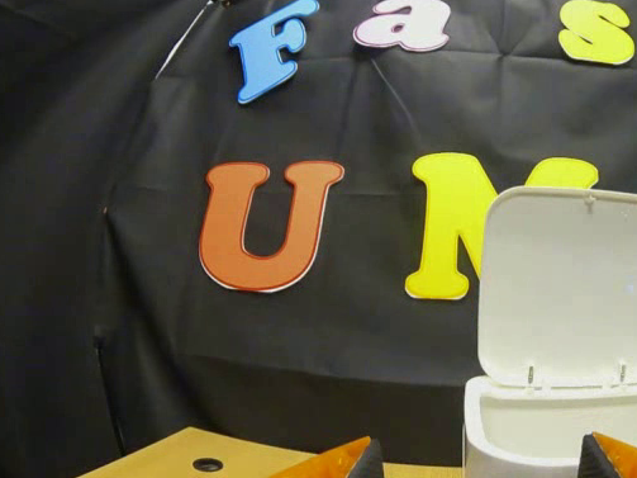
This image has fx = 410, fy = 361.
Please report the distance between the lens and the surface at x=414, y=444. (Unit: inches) Roughly 23.8in
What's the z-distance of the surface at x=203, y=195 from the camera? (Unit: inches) Roughly 34.9in
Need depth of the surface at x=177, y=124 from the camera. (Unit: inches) Roughly 36.1in
